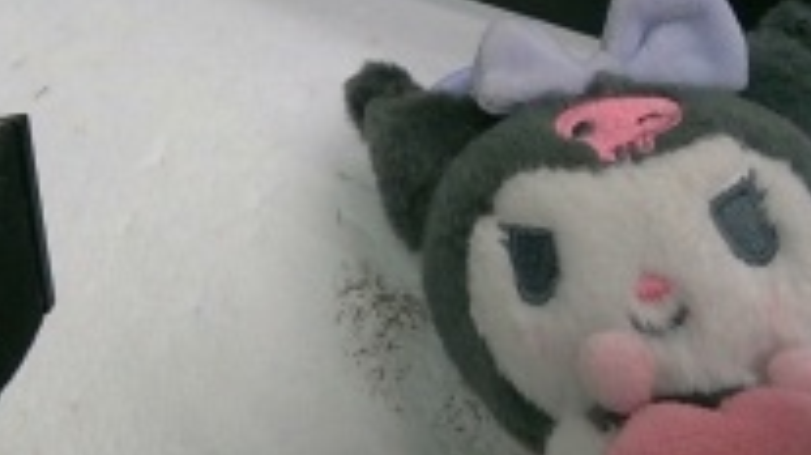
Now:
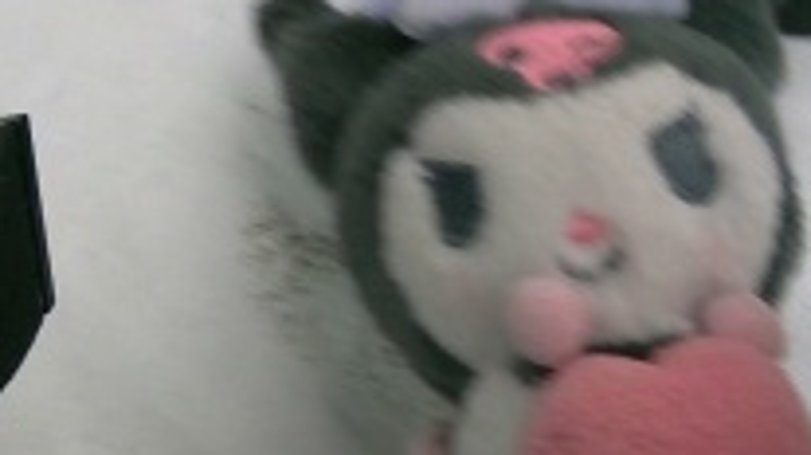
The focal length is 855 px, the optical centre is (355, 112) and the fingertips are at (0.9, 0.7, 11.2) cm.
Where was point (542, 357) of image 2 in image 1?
[614, 404]
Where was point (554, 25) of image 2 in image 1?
[620, 100]
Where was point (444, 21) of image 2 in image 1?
[520, 97]
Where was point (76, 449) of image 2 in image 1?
out of view
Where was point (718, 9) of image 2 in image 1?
[781, 82]
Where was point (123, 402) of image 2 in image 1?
[227, 447]
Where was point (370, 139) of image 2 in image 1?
[454, 206]
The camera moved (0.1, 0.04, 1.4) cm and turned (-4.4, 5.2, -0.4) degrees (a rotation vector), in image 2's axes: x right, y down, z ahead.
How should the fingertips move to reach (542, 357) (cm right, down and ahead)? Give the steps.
In image 1: (614, 404)
Lens distortion: small
With the camera's turn undone = (614, 404) rotated by (4.4, -5.2, 0.4) degrees = (525, 328)
Disparity in y = 328 - 357 = -29 px
Pixels from centre = 328 - 112 = 216 px
Depth = (focal length * move down - pixels from centre * move ahead) / disparity = (855 * 0.04 - 216 * 1.4) / (-29) = (34.2 - 302.4) / (-29) = -268.2 / (-29) = 9.2 cm
Right of the camera = (x - centre x) * depth / focal length = (542 - 355) * 9.2 / 855 = 2.0 cm
Down from the camera = (y - centre y) * depth / focal length = (357 - 112) * 9.2 / 855 = 2.6 cm
From the fingertips = (right, down, depth) - fingertips = (2.0, 2.6, 9.2) - (0.9, 0.7, 11.2) = (1.1, 1.9, -2.0) cm
Between the fingers? maybe
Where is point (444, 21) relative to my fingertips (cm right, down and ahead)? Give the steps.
In image 1: (520, 97)
Lens distortion: small, but the parallax is too slight for a reliable depth
Depth by eye: about 12.5 cm
Right of the camera = (x - centre x) * depth / focal length = (444 - 355) * 12.5 / 855 = 1.3 cm
Down from the camera = (y - centre y) * depth / focal length = (21 - 112) * 12.5 / 855 = -1.3 cm
From the fingertips = (right, down, depth) - fingertips = (1.3, -1.3, 12.5) - (0.9, 0.7, 11.2) = (0.4, -2.0, 1.3) cm
Between the fingers? no
